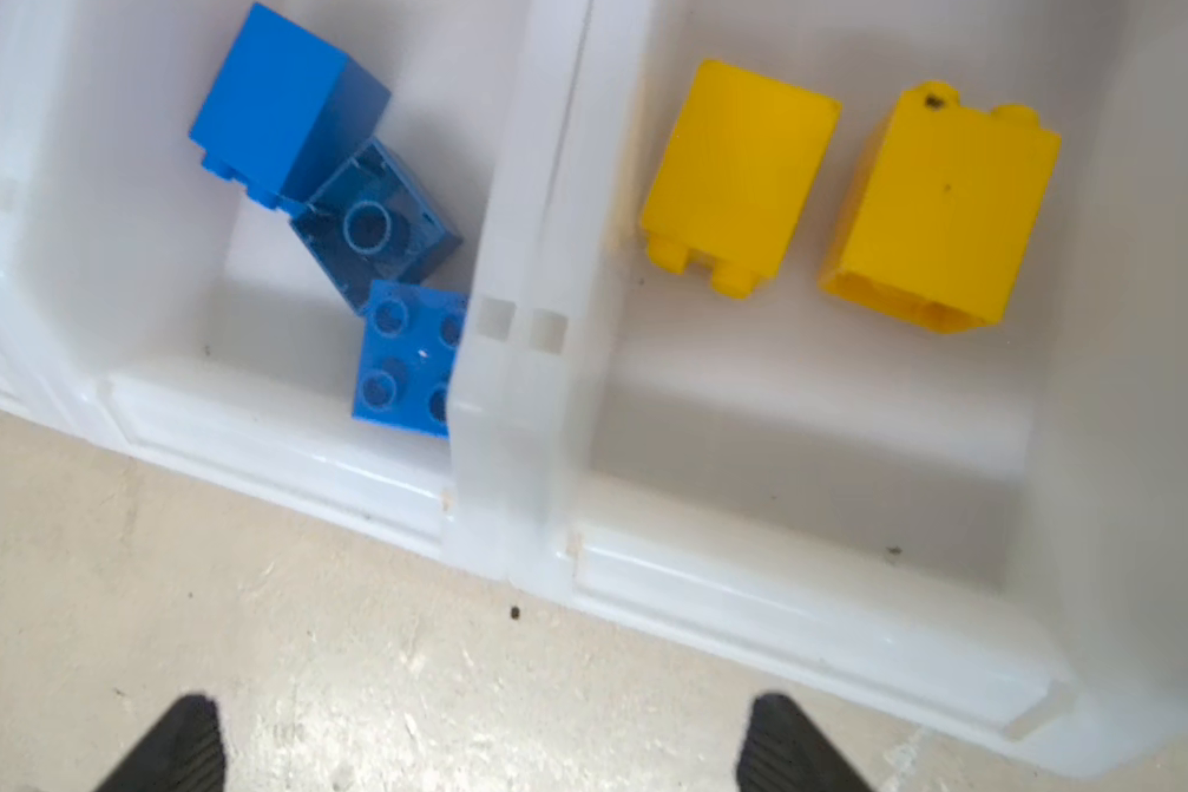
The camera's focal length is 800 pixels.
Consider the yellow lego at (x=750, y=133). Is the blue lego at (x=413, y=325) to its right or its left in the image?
left
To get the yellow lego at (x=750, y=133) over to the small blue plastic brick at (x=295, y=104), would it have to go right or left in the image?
left
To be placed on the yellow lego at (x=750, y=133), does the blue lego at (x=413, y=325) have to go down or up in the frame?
up
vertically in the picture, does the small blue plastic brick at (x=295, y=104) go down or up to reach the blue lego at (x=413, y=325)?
down
